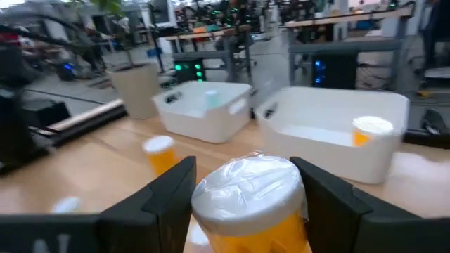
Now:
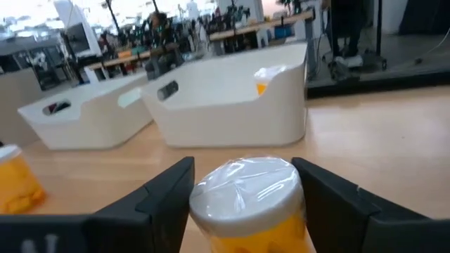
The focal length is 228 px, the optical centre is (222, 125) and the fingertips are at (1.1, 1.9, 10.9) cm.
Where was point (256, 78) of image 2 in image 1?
[356, 126]
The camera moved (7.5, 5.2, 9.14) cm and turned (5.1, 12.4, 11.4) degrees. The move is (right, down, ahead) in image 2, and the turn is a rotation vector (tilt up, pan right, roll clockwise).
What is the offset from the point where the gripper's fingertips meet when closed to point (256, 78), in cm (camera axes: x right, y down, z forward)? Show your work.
Same point in image 1: (356, 126)
Lens distortion: small
Corrected for the turn = (356, 126) rotated by (-5.1, -12.4, -11.4) degrees = (296, 126)
Disparity in y = 126 - 78 = 48 px
Pixels from centre = 126 - 125 = 1 px
Depth = (focal length * move down - pixels from centre * move ahead) / disparity = (228 * 5.2 - 1 * 9.14) / 48 = (1185.6 - 9.14) / 48 = 1176.46 / 48 = 24.5 cm
Right of the camera = (x - centre x) * depth / focal length = (256 - 222) * 24.5 / 228 = 3.7 cm
Down from the camera = (y - centre y) * depth / focal length = (78 - 125) * 24.5 / 228 = -5.1 cm
From the fingertips = (right, down, depth) - fingertips = (3.7, -5.1, 24.5) - (1.1, 1.9, 10.9) = (2.6, -7.0, 13.6) cm
Between the fingers? no
